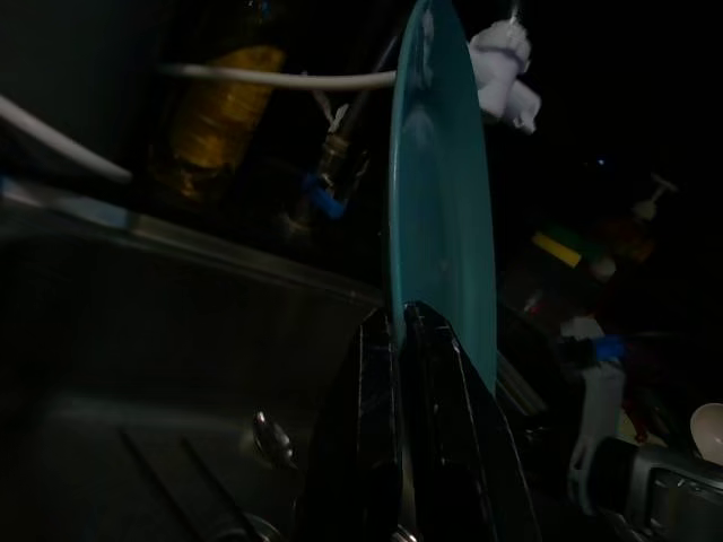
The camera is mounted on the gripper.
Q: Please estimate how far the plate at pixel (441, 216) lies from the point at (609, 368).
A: 0.190 m
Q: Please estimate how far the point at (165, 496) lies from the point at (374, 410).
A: 0.389 m
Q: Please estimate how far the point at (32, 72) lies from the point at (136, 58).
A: 0.064 m
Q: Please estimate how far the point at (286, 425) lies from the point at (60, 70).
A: 0.378 m
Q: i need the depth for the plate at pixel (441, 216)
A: 0.222 m
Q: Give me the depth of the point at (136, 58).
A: 0.322 m
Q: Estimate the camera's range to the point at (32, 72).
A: 0.289 m
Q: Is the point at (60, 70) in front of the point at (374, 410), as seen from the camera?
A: No
